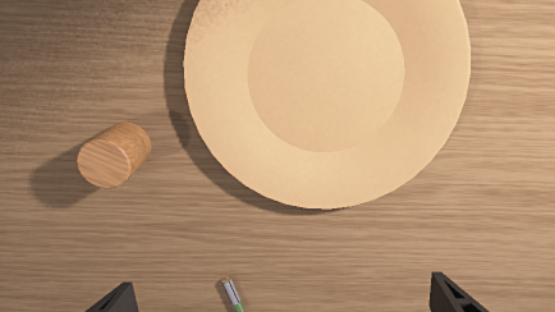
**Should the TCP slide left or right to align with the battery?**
Left

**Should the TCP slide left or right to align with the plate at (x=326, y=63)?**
Right

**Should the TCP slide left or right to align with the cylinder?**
Left

